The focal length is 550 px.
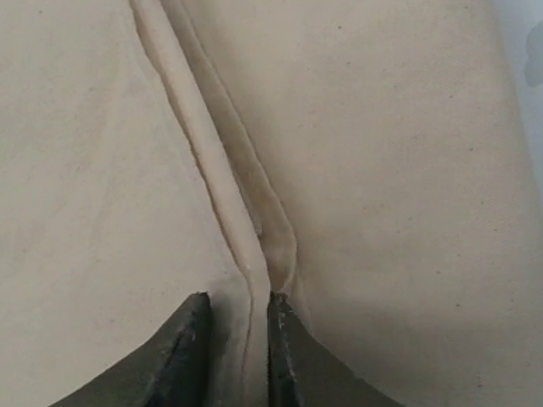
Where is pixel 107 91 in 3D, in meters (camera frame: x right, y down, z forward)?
(-0.053, -0.036, 0.177)

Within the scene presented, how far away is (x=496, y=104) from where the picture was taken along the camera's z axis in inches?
5.68

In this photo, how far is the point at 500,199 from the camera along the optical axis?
0.139 m

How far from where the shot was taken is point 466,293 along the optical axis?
0.137m

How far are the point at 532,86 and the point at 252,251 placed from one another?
103 millimetres

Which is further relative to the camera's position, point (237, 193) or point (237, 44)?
point (237, 44)

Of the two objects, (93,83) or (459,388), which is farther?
(93,83)

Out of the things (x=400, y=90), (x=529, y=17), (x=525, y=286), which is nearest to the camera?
(x=525, y=286)

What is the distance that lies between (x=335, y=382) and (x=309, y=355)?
1.2 centimetres

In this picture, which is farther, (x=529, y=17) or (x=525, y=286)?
(x=529, y=17)

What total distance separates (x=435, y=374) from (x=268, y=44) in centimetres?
10.9

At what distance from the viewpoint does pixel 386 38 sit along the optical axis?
159 mm

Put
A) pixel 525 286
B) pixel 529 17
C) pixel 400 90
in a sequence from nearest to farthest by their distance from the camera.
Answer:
pixel 525 286
pixel 400 90
pixel 529 17

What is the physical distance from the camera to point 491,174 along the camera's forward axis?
14.1 centimetres

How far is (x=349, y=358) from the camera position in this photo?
0.147m

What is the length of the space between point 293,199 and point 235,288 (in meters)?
0.033

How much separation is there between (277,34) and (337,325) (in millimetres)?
91

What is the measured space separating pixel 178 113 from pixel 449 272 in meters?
0.089

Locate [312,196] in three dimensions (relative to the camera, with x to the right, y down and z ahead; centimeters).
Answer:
(1.2, -0.2, 15.8)

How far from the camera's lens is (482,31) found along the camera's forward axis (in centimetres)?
15.0

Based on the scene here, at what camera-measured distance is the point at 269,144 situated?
0.166m

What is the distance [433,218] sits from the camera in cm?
14.3

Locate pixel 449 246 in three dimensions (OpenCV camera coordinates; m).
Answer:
(0.046, 0.011, 0.140)
